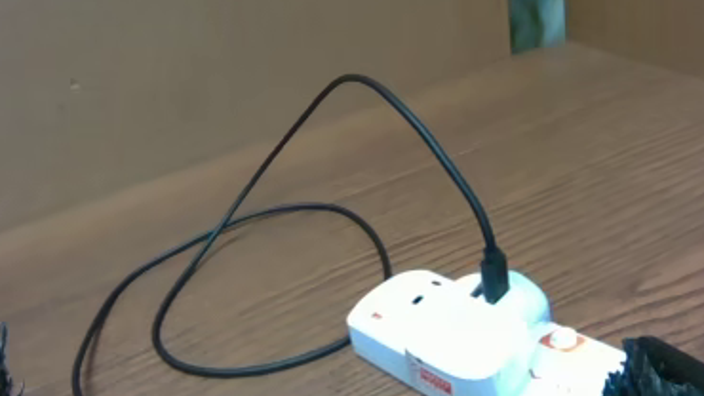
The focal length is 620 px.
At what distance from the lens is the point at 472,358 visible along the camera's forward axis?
283 mm

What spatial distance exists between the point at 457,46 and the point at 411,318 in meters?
0.431

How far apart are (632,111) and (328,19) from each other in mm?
307

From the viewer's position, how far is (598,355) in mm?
302

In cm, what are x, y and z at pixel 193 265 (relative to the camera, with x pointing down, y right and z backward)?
(5.1, -12.2, -47.2)

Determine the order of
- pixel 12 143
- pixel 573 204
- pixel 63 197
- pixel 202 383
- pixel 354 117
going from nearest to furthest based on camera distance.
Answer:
pixel 202 383 → pixel 573 204 → pixel 12 143 → pixel 63 197 → pixel 354 117

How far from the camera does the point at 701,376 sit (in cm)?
8.4

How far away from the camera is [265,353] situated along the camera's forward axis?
0.383m

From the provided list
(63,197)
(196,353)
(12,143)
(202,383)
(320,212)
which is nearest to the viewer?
(202,383)

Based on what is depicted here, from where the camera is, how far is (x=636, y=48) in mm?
659

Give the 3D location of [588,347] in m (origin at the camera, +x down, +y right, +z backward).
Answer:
(0.071, 0.113, -0.307)

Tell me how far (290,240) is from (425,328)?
202 millimetres

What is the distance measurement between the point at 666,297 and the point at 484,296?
0.132 m

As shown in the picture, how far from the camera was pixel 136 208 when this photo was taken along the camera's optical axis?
585 mm

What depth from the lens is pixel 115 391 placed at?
377mm

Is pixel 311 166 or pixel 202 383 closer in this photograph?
pixel 202 383

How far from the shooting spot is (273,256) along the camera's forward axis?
476 millimetres

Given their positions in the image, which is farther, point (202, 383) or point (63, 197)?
point (63, 197)

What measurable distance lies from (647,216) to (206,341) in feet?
1.015

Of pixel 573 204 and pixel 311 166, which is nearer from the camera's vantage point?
pixel 573 204

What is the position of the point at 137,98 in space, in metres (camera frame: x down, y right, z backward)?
(-0.097, -0.209, -0.586)

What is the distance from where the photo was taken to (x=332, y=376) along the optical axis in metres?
0.358

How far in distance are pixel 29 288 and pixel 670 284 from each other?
46.4 cm
